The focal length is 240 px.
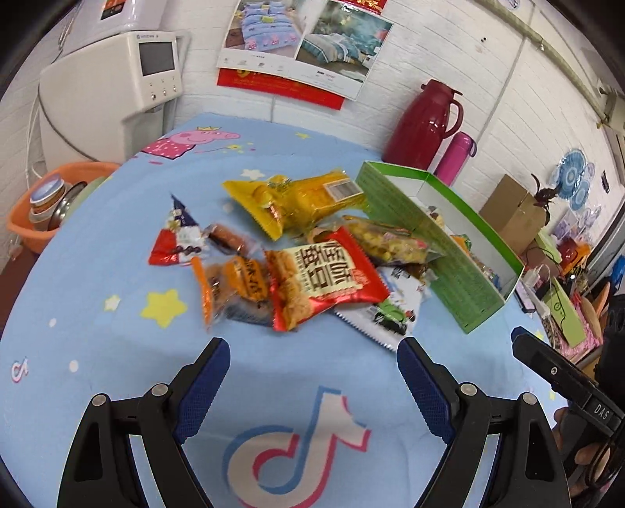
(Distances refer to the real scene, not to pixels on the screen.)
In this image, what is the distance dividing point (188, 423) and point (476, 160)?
0.976 meters

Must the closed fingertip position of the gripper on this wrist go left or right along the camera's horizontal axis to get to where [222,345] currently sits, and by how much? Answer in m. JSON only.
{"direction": "left", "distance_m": 0.041}

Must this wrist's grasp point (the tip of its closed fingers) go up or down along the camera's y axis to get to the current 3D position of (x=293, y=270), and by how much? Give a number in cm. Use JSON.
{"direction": "up", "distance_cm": 3.9}

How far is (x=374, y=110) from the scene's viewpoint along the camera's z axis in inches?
22.17

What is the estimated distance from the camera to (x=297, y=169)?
0.399 meters

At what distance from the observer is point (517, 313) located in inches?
12.99

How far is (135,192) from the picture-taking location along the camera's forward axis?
247 millimetres

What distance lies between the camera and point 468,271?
9.33 inches

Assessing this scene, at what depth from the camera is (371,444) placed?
146mm

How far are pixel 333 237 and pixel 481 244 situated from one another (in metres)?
0.343

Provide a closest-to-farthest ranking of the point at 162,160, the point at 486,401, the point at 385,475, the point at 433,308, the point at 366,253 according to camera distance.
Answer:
the point at 486,401
the point at 385,475
the point at 366,253
the point at 433,308
the point at 162,160

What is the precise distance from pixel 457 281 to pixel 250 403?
25.4cm

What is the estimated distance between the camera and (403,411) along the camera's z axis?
170 millimetres

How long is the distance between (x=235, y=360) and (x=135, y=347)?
0.082 metres

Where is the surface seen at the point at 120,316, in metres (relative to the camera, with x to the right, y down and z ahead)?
(-0.159, 0.034, 0.150)

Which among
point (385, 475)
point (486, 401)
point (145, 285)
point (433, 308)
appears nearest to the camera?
point (486, 401)

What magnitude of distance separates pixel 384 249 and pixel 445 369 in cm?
15.9

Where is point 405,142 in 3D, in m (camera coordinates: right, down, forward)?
(0.245, -0.355, 0.538)

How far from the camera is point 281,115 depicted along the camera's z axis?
0.576 metres

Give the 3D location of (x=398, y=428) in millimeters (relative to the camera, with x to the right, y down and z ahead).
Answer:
(70, 125, 159)

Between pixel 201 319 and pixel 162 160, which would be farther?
pixel 162 160

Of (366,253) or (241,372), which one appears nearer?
(241,372)

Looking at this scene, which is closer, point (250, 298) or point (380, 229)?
point (250, 298)

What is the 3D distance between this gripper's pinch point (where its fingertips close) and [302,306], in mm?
47

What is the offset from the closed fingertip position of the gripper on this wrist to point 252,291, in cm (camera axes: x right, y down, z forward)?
(-4.3, -2.3, 3.6)

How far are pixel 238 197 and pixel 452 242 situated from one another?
24.6 centimetres

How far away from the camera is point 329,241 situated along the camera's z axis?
0.210 meters
